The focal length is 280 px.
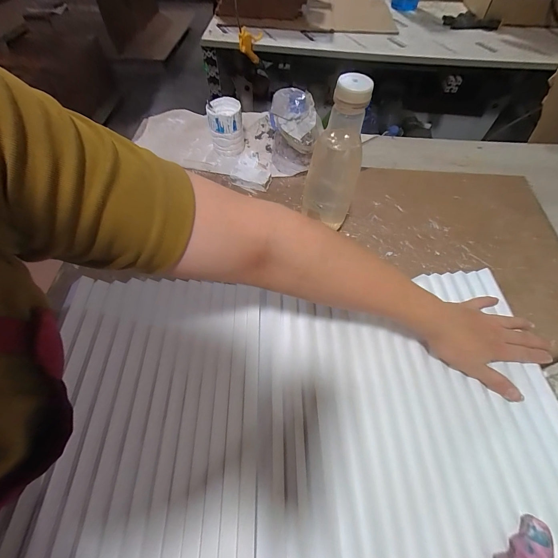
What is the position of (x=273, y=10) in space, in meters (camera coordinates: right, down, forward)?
(-0.020, -1.082, 1.123)

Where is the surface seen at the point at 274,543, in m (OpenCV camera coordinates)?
(-0.004, 0.238, 0.250)

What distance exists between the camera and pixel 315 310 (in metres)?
0.376

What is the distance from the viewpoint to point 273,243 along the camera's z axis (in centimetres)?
22.5

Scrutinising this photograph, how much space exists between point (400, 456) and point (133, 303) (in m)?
0.366

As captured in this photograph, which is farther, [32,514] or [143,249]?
[32,514]

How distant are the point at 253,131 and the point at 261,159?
9.8cm

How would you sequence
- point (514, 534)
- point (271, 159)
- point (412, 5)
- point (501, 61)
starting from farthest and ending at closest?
point (412, 5) > point (501, 61) > point (271, 159) > point (514, 534)

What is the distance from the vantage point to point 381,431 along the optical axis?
0.303 meters

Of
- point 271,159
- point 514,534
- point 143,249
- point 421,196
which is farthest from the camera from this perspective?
point 271,159

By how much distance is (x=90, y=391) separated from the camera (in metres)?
0.329

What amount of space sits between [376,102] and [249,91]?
655 millimetres

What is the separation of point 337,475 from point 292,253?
9.00 inches

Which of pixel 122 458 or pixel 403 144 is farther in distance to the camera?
pixel 403 144

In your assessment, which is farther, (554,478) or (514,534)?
(554,478)

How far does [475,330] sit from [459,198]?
340mm

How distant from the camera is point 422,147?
2.101 feet

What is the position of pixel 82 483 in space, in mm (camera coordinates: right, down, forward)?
(-194, 202, 276)

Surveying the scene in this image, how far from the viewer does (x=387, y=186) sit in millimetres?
562

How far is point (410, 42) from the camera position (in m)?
1.006

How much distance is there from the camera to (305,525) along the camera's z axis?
0.256 metres

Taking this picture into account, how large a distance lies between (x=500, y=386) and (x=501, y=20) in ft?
4.505

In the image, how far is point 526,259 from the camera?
470mm
